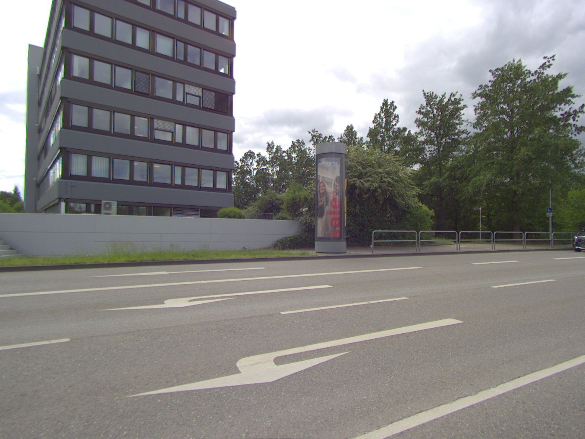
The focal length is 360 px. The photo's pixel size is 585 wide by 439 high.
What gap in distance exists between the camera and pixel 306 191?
2092cm

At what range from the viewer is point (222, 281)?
26.7ft

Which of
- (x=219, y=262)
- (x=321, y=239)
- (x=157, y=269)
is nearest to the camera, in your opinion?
(x=157, y=269)

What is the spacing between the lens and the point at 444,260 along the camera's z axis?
13.4m

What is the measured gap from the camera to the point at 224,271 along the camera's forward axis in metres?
9.44

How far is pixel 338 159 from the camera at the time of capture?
1621 cm

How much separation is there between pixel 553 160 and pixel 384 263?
27716 millimetres

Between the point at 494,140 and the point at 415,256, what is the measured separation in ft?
72.7

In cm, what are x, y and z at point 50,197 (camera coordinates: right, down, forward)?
(-1876, -167, 2735)

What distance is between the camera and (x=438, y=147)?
37.7 m

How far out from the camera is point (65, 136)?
2433 cm

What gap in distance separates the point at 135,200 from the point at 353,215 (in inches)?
657

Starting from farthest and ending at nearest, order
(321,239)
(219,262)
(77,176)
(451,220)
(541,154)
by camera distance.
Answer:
(451,220) → (541,154) → (77,176) → (321,239) → (219,262)

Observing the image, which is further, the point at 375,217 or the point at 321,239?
the point at 375,217

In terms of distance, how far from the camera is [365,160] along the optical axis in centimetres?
2139

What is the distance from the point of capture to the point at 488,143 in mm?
31237

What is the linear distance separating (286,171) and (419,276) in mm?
55990

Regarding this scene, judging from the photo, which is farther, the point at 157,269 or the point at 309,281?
the point at 157,269

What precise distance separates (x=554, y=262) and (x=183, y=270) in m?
12.5

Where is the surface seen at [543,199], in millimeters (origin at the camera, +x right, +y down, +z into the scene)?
(24647, -1918, 36180)

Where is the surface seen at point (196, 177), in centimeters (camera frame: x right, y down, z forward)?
(-974, -401, 3607)

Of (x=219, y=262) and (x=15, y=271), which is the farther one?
(x=219, y=262)

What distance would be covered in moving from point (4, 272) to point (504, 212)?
33.9 meters
